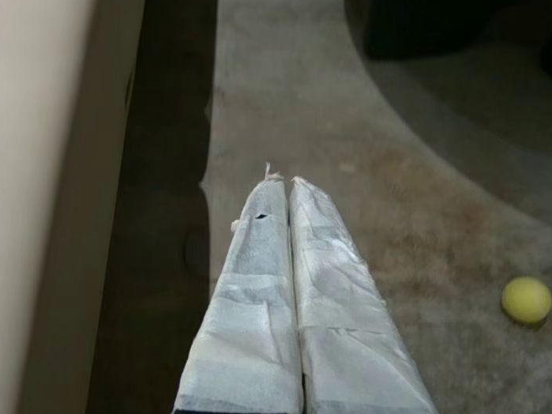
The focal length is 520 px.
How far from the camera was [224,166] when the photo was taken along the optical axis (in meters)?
0.87

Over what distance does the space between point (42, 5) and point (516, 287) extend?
714mm

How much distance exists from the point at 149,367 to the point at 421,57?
791 millimetres

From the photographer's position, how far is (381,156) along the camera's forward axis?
92.4 cm

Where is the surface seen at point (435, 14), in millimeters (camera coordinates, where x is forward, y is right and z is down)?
(937, 282, -342)

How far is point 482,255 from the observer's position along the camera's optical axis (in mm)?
848

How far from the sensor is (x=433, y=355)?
754mm

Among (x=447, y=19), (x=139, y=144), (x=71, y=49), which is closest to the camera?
(x=71, y=49)

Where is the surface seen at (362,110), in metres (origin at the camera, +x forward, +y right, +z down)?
(0.972, 0.158, -0.180)

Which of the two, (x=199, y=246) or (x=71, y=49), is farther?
(x=199, y=246)

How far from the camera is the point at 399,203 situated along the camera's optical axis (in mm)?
878

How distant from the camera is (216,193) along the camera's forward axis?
2.763ft

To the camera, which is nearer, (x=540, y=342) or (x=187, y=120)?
(x=540, y=342)

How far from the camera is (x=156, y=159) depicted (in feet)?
2.82

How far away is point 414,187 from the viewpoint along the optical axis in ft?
2.95

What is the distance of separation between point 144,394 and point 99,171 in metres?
0.34

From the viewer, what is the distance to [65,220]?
36.7 cm

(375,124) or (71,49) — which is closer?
(71,49)

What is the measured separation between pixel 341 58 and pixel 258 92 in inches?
7.60

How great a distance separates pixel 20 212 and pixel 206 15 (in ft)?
2.73

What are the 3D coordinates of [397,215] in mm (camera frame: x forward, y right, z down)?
(867, 200, 15)

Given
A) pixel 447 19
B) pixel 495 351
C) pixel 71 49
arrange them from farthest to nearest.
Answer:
pixel 447 19 > pixel 495 351 > pixel 71 49

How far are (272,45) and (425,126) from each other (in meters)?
0.34
